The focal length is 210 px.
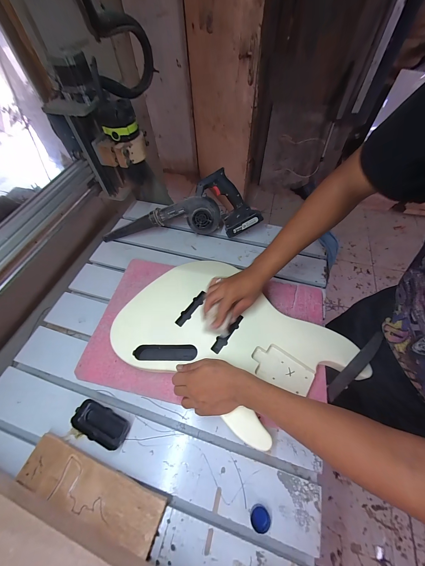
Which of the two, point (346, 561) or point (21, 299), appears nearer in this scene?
point (21, 299)

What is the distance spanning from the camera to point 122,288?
59.3 centimetres

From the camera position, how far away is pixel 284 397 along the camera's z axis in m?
0.32

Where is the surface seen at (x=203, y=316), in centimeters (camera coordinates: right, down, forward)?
(-1.9, 7.7, 48.7)

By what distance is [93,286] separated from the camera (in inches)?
23.73

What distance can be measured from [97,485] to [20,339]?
0.54 metres

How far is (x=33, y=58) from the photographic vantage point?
58.9cm

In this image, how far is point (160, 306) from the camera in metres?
0.51

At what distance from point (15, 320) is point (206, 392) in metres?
0.69

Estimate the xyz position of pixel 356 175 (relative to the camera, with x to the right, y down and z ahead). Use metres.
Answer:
(0.232, -0.174, 0.345)

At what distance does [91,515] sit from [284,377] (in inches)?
15.83

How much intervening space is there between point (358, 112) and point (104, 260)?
6.005 ft

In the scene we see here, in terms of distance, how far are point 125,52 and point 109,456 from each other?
1269mm

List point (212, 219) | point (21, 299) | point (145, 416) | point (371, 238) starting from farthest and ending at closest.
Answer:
1. point (371, 238)
2. point (21, 299)
3. point (212, 219)
4. point (145, 416)

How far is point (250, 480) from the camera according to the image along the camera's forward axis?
1.251ft

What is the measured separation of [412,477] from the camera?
206 mm

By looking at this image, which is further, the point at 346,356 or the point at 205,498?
the point at 346,356

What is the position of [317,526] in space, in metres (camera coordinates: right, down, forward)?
(0.171, 0.397, 0.347)

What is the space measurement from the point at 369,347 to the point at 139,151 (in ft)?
2.22

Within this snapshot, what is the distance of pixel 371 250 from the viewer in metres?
1.62

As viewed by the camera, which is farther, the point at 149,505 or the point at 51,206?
the point at 51,206

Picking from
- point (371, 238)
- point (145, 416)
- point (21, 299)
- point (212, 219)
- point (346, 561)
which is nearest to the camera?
point (145, 416)

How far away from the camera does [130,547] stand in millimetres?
327
